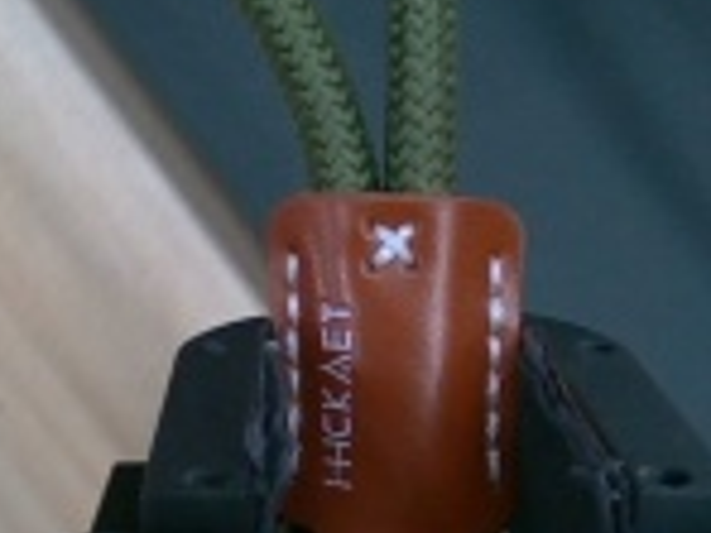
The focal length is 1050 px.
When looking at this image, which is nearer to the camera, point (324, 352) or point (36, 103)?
point (324, 352)

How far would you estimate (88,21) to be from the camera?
247 millimetres

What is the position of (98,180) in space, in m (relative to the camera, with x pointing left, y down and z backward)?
(0.059, -0.020, -0.240)

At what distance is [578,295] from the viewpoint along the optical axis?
0.800 ft

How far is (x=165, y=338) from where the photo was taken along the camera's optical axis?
23.6 cm

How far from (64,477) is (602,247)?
0.13 m

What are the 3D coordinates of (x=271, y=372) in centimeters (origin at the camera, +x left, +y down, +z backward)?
(0.8, 1.0, -9.4)

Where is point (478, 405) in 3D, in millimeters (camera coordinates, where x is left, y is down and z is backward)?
(-11, 13, -95)

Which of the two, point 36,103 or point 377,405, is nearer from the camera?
point 377,405

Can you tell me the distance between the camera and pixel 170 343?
235 millimetres

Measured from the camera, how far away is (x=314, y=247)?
0.310ft

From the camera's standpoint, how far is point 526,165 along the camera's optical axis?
248mm

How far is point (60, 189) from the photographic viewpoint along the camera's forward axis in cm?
23.9

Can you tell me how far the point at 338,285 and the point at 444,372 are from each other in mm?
12

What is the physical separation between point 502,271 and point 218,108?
15.9 cm

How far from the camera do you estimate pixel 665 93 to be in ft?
0.83

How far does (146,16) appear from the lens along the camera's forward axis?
0.811 feet

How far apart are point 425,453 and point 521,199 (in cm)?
15.9

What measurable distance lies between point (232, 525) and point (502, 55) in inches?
7.74

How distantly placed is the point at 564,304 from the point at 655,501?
171mm

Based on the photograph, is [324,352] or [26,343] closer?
[324,352]
